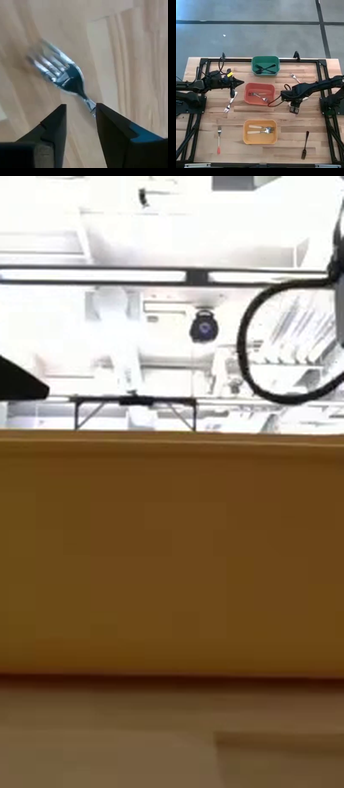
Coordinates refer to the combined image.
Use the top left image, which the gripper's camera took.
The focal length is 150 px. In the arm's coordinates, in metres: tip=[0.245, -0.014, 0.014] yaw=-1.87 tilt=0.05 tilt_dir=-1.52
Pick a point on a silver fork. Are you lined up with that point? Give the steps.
Silver fork: pixel (60, 74)
Spot straight below the gripper: (77, 94)
Offset right in the image ≈ -0.015 m
Offset up in the image ≈ 0.019 m
Image right, in the arm's axes = (cos(yaw), sin(yaw)) = (cos(-1.87), sin(-1.87)) = (-0.295, -0.956)
Image up, in the arm's axes = (-sin(yaw), cos(yaw)) = (0.956, -0.295)
Move = offset right × image right + offset up × image up = -0.015 × (-0.295, -0.956) + 0.019 × (0.956, -0.295) = (0.023, 0.009) m
Goal = tip + move = (0.245, -0.014) + (0.023, 0.009) = (0.268, -0.005) m
Distance to move = √(0.023² + 0.009²) = 0.025 m
Lined up (within 0.02 m)? 0.025 ≥ 0.02, so no
